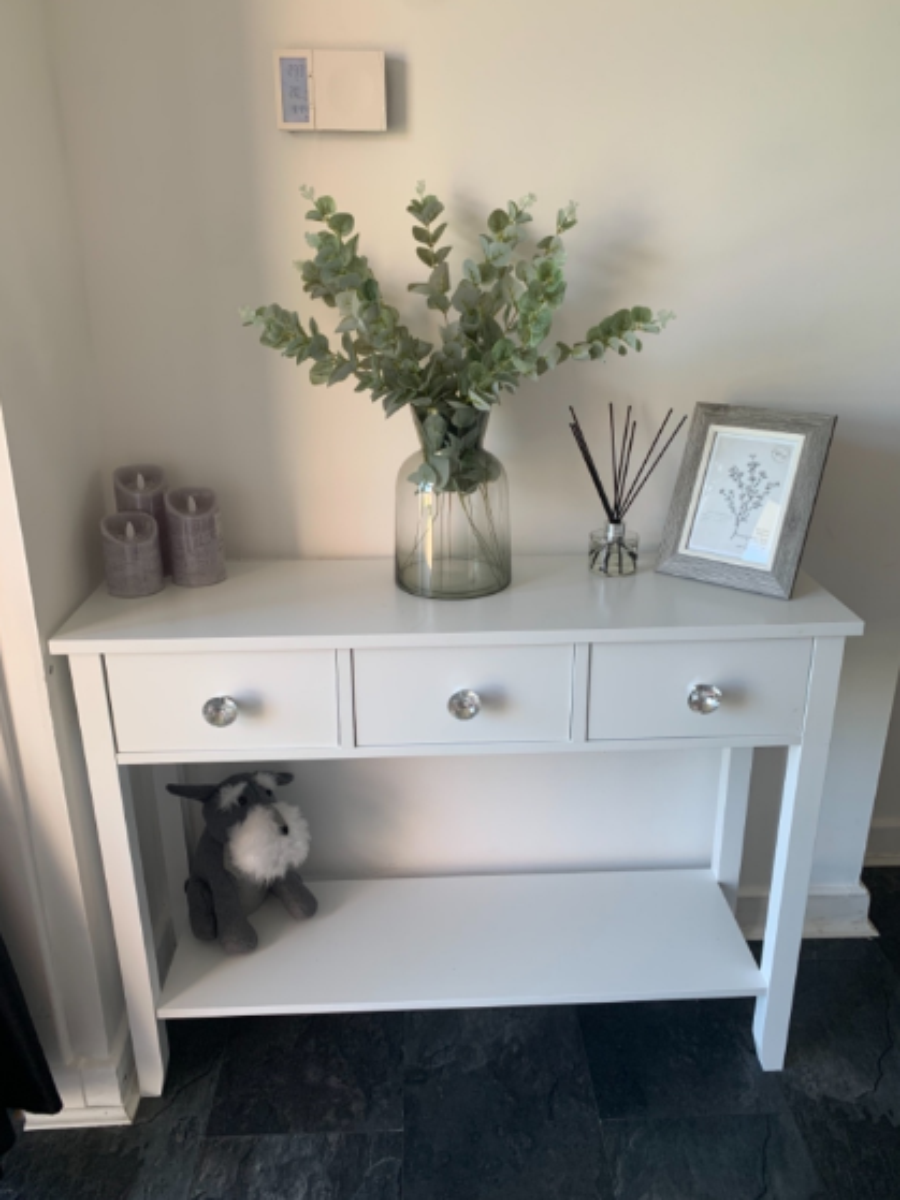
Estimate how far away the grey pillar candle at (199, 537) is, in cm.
138.9
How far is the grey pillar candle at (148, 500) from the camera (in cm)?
140.8
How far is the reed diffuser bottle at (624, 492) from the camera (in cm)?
146.0
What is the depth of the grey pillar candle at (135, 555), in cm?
134.5
